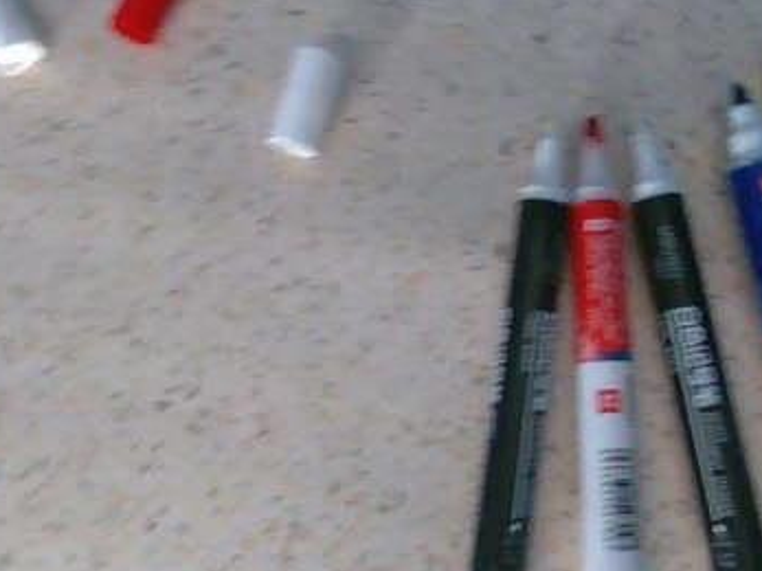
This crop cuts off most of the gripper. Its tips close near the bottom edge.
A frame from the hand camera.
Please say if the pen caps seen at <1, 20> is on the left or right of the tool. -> It's left for the pen caps seen at <1, 20>.
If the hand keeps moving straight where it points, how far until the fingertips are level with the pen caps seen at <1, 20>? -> Roughly 215 mm.
